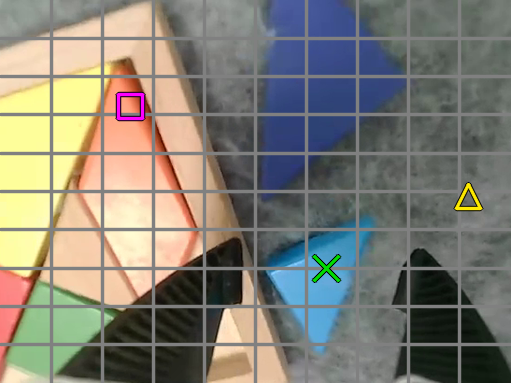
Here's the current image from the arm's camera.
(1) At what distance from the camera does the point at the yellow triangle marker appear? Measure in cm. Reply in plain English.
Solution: I'd estimate 12.1 cm.
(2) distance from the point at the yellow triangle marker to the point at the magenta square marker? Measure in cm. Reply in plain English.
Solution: Around 9.7 cm, point to point.
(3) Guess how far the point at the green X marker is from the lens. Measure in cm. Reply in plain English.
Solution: 12.4 cm, roughly.
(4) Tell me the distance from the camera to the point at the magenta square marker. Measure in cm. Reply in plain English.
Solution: Looks like 11.1 cm.
